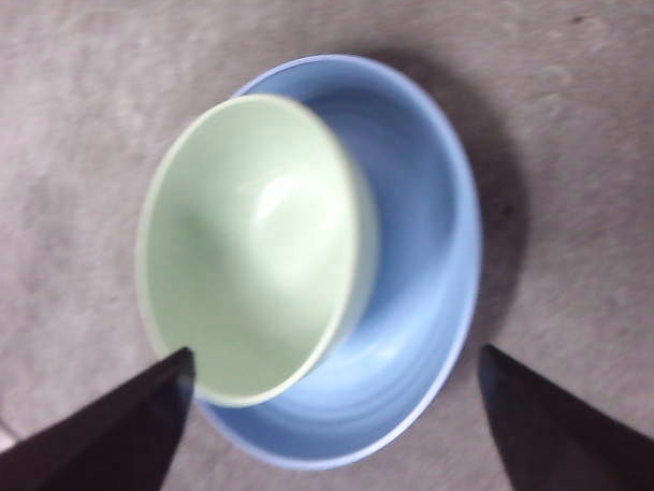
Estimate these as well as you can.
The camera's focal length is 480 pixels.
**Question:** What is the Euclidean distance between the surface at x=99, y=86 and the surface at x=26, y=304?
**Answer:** 21.4 centimetres

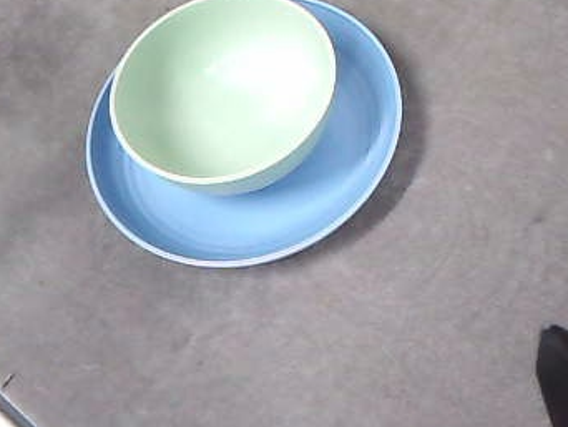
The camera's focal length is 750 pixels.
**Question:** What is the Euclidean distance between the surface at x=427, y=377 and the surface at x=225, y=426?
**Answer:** 10.9 centimetres

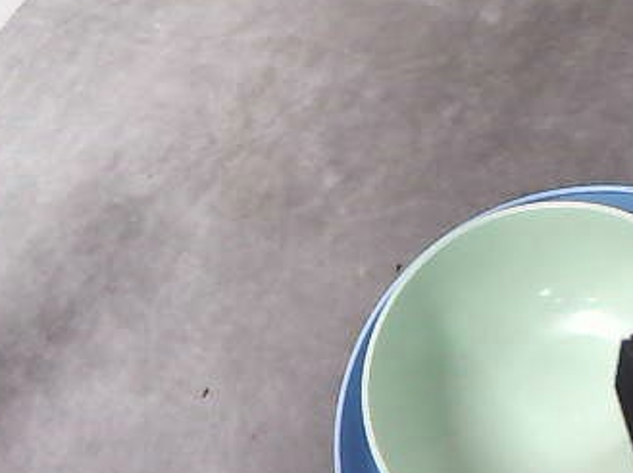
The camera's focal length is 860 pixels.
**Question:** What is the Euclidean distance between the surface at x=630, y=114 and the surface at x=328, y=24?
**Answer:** 22.6 centimetres

